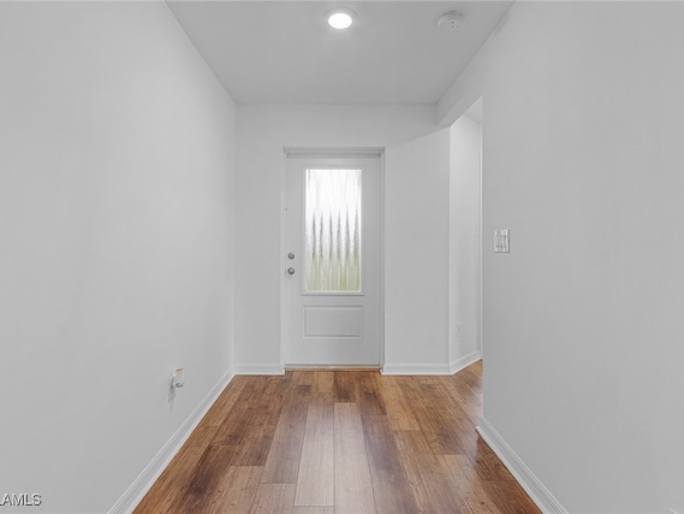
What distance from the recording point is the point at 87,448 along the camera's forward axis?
1.43 meters

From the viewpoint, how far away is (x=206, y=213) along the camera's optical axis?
278cm

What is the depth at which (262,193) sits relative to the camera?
11.7 feet

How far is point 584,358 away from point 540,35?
4.69 feet

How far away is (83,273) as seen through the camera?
1.41 meters

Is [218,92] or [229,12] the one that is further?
[218,92]

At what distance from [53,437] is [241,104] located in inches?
119

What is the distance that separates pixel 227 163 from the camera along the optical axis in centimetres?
331

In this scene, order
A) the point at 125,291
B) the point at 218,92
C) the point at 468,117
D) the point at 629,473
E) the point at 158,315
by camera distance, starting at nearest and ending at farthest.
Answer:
the point at 629,473 < the point at 125,291 < the point at 158,315 < the point at 218,92 < the point at 468,117

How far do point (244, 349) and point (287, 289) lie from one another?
674mm

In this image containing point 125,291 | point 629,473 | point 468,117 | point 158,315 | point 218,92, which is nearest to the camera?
point 629,473

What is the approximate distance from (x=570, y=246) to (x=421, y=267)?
202 cm

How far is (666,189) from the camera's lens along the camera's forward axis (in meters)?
1.11

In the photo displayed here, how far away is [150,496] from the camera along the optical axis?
1.81m

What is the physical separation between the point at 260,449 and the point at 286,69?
8.30 ft

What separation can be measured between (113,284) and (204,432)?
128 cm

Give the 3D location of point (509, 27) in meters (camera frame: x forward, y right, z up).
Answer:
(2.12, 0.90, 1.24)

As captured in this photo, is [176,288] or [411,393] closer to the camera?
[176,288]

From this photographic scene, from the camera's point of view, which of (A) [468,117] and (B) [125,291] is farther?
(A) [468,117]

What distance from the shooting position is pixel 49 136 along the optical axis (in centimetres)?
123

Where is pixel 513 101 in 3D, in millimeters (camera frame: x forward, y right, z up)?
(2056, 897, 810)

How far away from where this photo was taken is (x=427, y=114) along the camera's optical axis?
3.57 metres

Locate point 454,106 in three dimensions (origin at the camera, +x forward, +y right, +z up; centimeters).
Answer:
(302, 87, 115)
